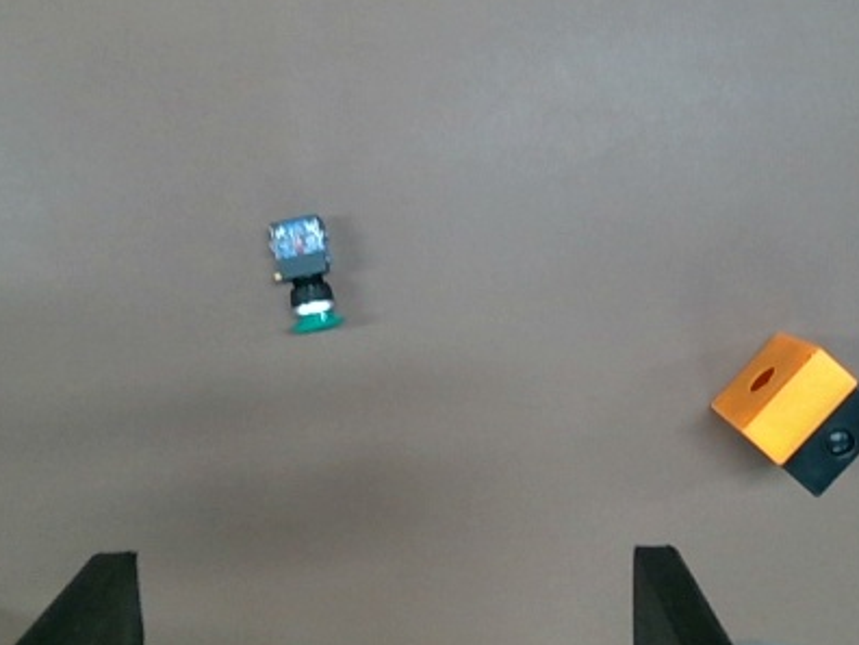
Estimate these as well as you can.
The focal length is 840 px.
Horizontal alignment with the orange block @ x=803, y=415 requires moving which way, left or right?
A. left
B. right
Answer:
B
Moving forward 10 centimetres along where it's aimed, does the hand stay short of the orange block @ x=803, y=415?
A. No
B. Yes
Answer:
B
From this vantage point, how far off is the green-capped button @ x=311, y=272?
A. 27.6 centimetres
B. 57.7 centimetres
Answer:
B
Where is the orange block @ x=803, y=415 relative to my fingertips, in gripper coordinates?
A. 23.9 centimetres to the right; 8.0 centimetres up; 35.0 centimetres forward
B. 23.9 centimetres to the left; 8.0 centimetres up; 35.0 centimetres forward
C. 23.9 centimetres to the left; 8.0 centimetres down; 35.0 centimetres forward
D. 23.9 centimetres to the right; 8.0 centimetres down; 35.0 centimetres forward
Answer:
D
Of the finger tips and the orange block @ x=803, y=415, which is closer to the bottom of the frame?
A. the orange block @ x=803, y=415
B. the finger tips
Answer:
B
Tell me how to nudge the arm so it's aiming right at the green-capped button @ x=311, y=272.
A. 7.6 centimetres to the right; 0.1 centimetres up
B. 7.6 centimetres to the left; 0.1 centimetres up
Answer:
B
